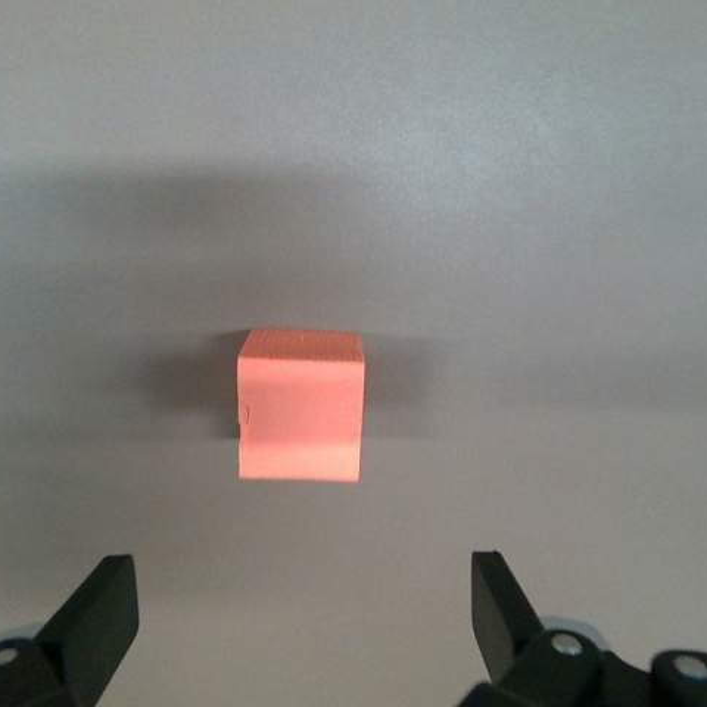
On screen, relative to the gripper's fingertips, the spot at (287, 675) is lower.
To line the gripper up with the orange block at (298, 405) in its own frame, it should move 0.9 cm to the left and 2.3 cm up.
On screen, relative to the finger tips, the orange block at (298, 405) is higher.
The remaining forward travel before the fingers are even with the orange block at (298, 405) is 11.3 cm.
